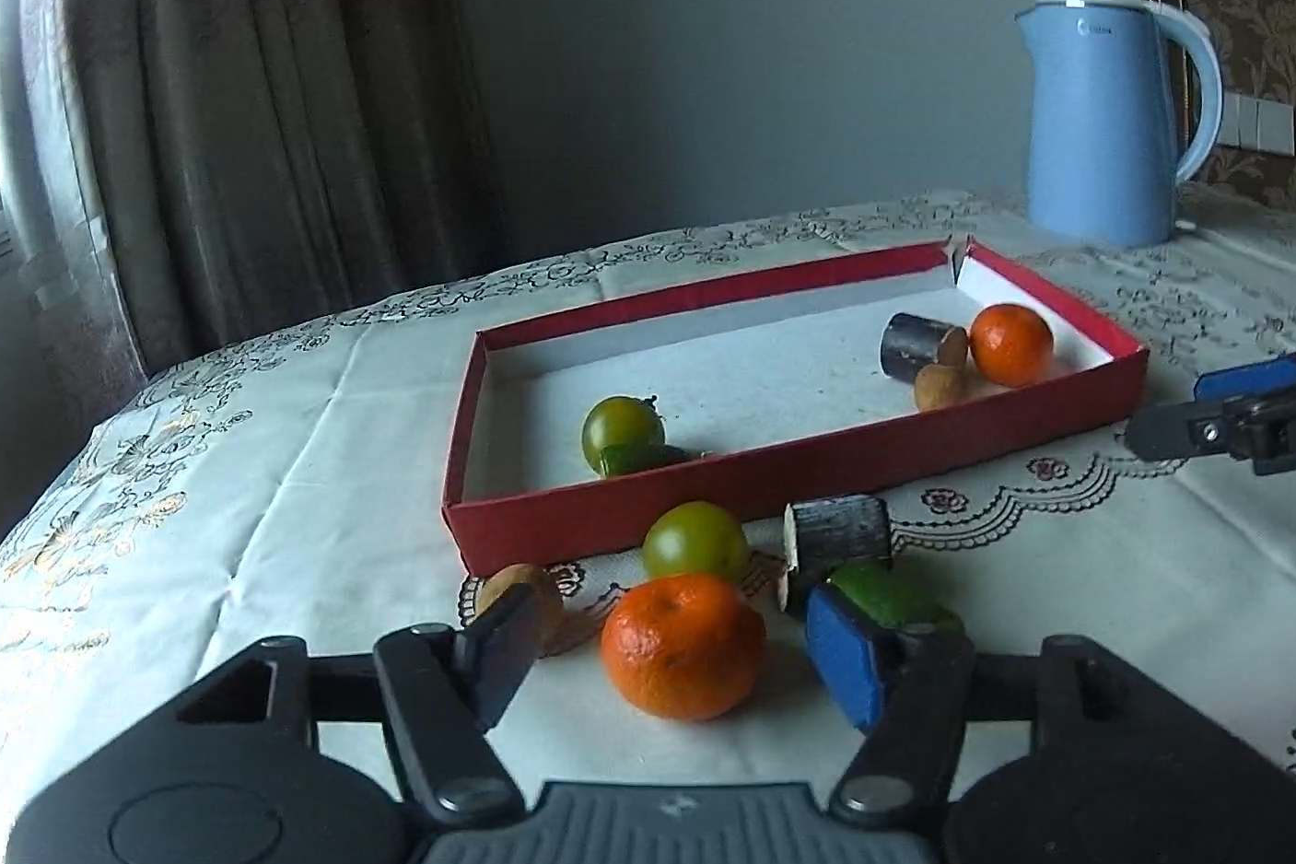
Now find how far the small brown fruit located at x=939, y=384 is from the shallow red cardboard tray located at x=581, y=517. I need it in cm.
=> ~16.4 cm.
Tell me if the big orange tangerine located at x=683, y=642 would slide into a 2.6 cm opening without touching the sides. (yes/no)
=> No.
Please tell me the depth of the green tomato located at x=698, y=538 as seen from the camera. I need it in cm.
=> ~21.2 cm.
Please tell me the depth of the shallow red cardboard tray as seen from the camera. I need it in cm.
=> ~24.2 cm.
